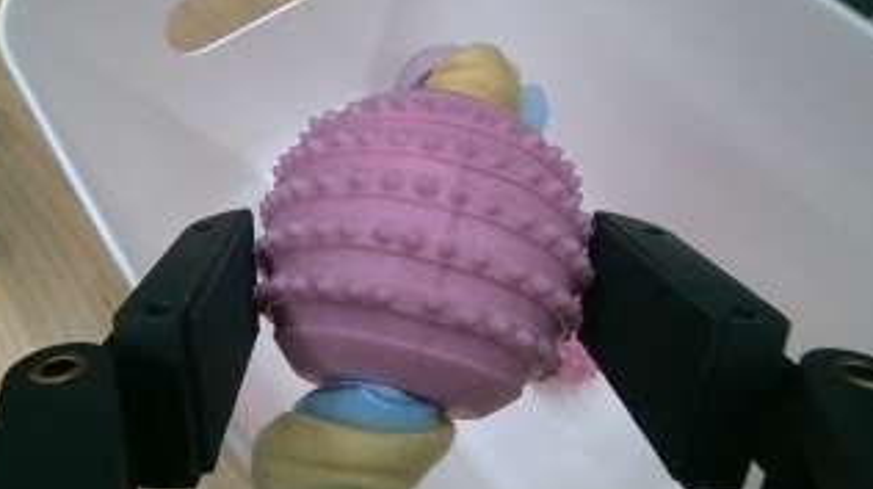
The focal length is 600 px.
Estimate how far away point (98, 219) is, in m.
0.126
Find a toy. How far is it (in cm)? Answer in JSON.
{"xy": [426, 272], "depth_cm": 7.0}
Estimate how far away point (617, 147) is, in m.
0.243
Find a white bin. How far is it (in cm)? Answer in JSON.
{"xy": [752, 125], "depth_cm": 19.1}
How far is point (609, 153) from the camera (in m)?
0.248
